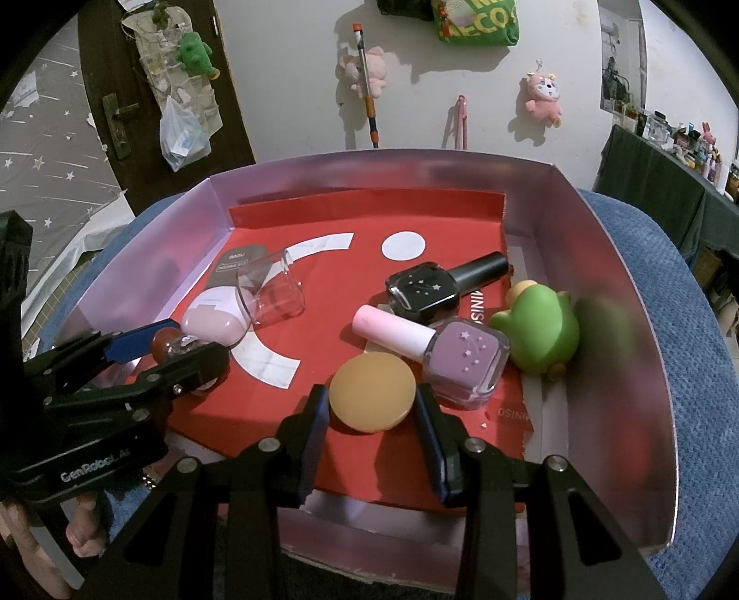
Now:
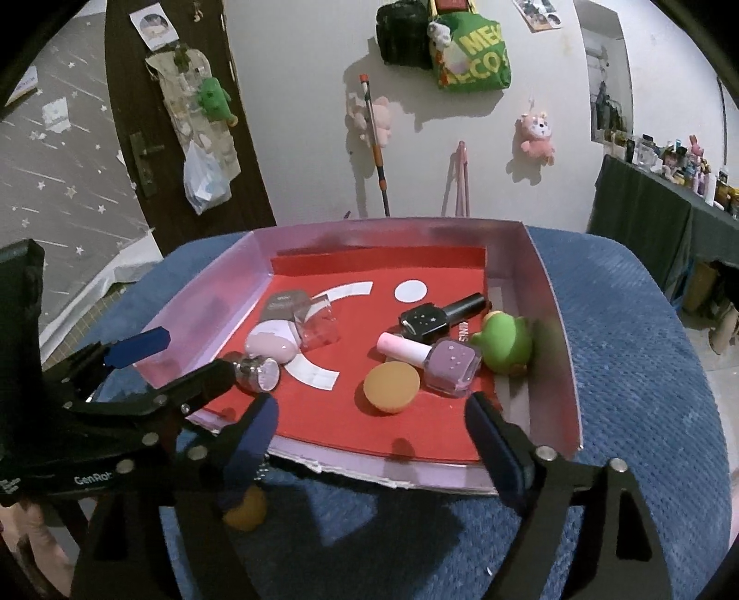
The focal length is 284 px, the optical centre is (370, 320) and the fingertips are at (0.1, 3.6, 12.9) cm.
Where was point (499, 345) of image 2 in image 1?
[537, 335]
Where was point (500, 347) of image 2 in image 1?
[540, 338]
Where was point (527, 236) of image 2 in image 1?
[564, 182]
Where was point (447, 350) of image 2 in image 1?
[459, 339]
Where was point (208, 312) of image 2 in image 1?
[159, 278]
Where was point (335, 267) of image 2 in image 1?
[307, 214]
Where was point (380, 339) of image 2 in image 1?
[359, 315]
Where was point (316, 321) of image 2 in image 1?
[275, 286]
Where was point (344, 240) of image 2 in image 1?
[320, 181]
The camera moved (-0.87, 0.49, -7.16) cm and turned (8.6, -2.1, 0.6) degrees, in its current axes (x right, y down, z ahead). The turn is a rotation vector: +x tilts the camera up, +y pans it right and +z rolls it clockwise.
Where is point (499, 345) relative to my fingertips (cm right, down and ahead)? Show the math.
In image 1: (537, 335)
Lens distortion: too large to triangulate
Depth by eye ≈ 17.7 cm
Right of the camera ≈ 8.7 cm
Down from the camera ≈ 1.7 cm
From the fingertips = (right, down, depth) − fingertips = (8.7, 1.7, 17.7) − (0.1, 3.6, 12.9) = (8.6, -1.9, 4.8) cm
Between the fingers? no
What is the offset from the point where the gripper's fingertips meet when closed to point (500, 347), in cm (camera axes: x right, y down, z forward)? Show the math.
In image 1: (540, 338)
Lens distortion: too large to triangulate
Depth by eye ≈ 17.5 cm
Right of the camera ≈ 8.7 cm
Down from the camera ≈ 1.8 cm
From the fingertips = (right, down, depth) − fingertips = (8.7, 1.8, 17.5) − (0.1, 3.6, 12.9) = (8.6, -1.8, 4.6) cm
Between the fingers? no
